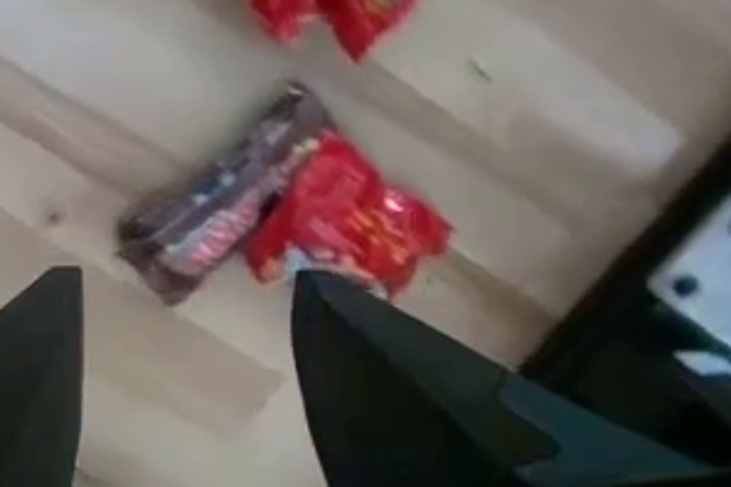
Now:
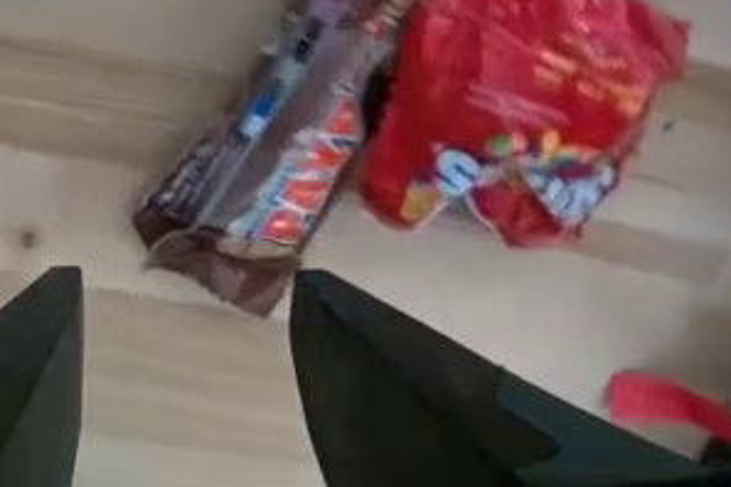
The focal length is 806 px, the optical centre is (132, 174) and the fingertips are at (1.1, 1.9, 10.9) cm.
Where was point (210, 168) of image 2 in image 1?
[169, 212]
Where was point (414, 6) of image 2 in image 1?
[299, 167]
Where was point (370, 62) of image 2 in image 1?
[270, 187]
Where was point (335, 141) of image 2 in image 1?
[238, 222]
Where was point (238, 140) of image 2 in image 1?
[188, 203]
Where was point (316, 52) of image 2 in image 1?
[242, 173]
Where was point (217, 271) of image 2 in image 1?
[151, 270]
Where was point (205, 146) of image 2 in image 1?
[171, 200]
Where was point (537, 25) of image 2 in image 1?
[359, 199]
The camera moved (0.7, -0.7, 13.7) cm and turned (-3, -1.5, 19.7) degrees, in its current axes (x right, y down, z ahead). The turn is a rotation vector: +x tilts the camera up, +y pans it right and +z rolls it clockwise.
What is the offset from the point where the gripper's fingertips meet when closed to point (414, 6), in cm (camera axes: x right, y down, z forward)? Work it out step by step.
In image 1: (299, 167)
Lens distortion: small
Without the rotation = (299, 167) rotated by (3, 1.5, -19.7) degrees = (302, 65)
Parallax in x = 302 − 414 = -112 px
Pixels from centre = 302 − 132 = 170 px
Depth = (focal length × move right − pixels from centre × move ahead) ÷ parallax = (806 × 0.7 − 170 × 13.7) ÷ (-112) = (564.2 − 2329) ÷ (-112) = -1764.8 ÷ (-112) = 15.8 cm
Right of the camera = (x − centre x) × depth ÷ focal length = (414 − 132) × 15.8 ÷ 806 = 5.5 cm
Down from the camera = (y − centre y) × depth ÷ focal length = (6 − 174) × 15.8 ÷ 806 = -3.3 cm
From the fingertips = (right, down, depth) − fingertips = (5.5, -3.3, 15.8) − (1.1, 1.9, 10.9) = (4.4, -5.2, 4.9) cm
Is that point where the fingertips would close? no
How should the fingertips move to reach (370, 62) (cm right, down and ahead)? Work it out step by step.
In image 1: (270, 187)
Lens distortion: small
Without the rotation = (270, 187) rotated by (3, 1.5, -19.7) degrees = (281, 94)
Parallax in x = 281 − 370 = -89 px
Pixels from centre = 281 − 132 = 149 px
Depth = (focal length × move right − pixels from centre × move ahead) ÷ parallax = (806 × 0.7 − 149 × 13.7) ÷ (-89) = (564.2 − 2041.3) ÷ (-89) = -1477.1 ÷ (-89) = 16.6 cm
Right of the camera = (x − centre x) × depth ÷ focal length = (370 − 132) × 16.6 ÷ 806 = 4.9 cm
Down from the camera = (y − centre y) × depth ÷ focal length = (62 − 174) × 16.6 ÷ 806 = -2.3 cm
From the fingertips = (right, down, depth) − fingertips = (4.9, -2.3, 16.6) − (1.1, 1.9, 10.9) = (3.8, -4.2, 5.7) cm
Is that point where the fingertips would close? no
